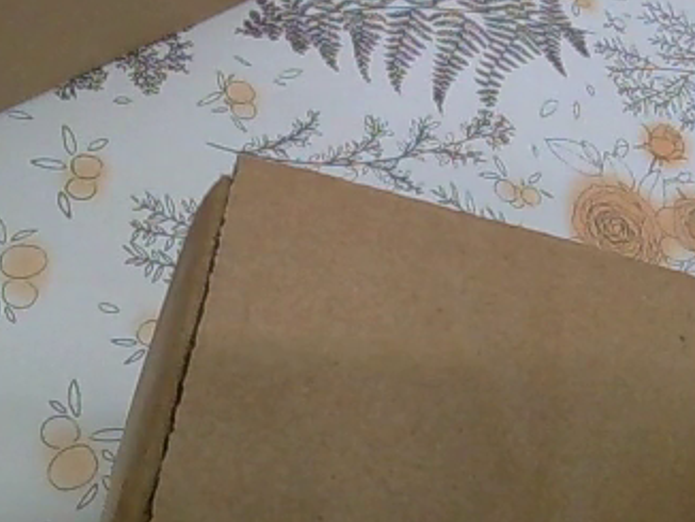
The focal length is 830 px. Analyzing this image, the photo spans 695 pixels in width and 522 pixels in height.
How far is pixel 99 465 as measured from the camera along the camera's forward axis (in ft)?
0.755

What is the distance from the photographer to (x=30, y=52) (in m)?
0.243

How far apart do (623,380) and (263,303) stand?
0.043 m

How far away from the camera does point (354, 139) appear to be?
0.990ft

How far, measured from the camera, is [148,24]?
27.6 cm

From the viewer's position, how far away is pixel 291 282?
0.304 feet

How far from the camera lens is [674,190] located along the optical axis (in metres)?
0.341

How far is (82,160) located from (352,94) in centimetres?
10.3

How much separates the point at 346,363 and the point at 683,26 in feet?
1.189

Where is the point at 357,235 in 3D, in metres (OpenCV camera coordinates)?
(0.001, -0.003, 0.098)

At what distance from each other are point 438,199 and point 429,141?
0.081 feet

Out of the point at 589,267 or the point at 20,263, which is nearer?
the point at 589,267

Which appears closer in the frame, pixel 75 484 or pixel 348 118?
pixel 75 484

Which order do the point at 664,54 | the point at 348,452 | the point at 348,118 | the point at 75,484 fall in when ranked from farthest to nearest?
the point at 664,54 > the point at 348,118 > the point at 75,484 > the point at 348,452

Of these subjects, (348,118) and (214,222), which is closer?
(214,222)

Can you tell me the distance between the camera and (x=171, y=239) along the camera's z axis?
10.36 inches

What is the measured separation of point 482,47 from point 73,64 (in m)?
0.167

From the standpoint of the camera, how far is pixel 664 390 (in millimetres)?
100

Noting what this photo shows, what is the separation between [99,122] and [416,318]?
0.674 feet

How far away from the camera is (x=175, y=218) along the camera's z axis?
267mm

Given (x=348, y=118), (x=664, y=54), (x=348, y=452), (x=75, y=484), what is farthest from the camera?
(x=664, y=54)

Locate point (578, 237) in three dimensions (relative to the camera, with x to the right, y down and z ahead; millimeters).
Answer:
(88, -9, 315)

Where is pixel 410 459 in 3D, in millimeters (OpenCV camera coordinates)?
(6, 20, 88)
